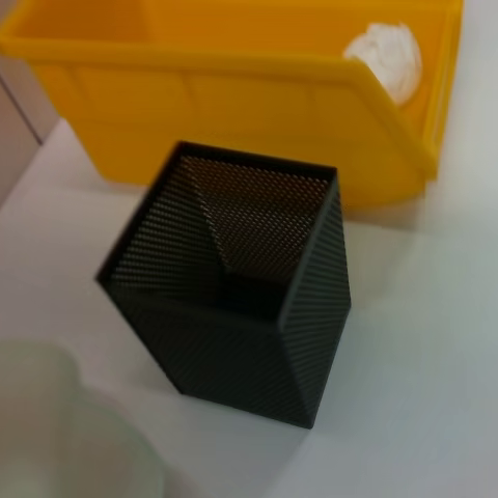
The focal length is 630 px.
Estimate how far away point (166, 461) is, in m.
0.296
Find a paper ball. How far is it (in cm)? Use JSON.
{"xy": [385, 57], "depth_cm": 36.6}
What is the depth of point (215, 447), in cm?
29.7
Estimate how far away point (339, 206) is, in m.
0.259
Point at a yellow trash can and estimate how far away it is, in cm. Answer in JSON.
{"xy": [243, 93], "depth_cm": 30.2}
